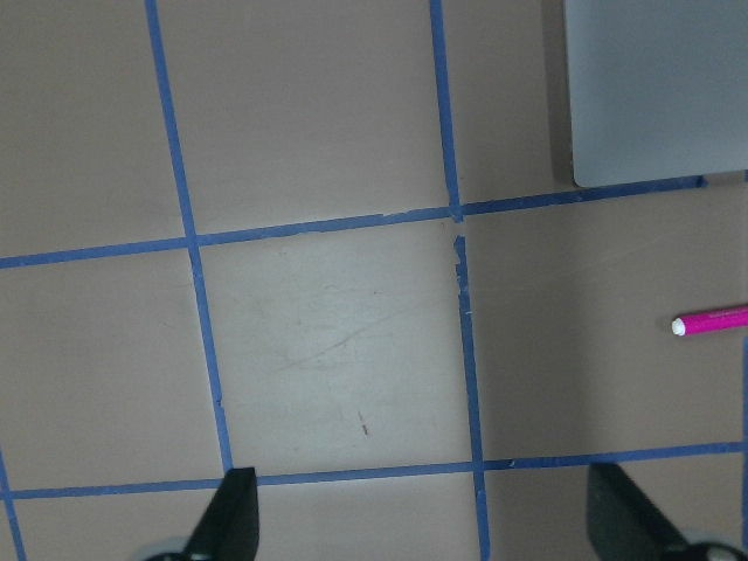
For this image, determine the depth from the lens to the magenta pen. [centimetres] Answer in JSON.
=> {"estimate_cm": 46}
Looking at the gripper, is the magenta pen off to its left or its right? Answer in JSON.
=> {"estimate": "right"}
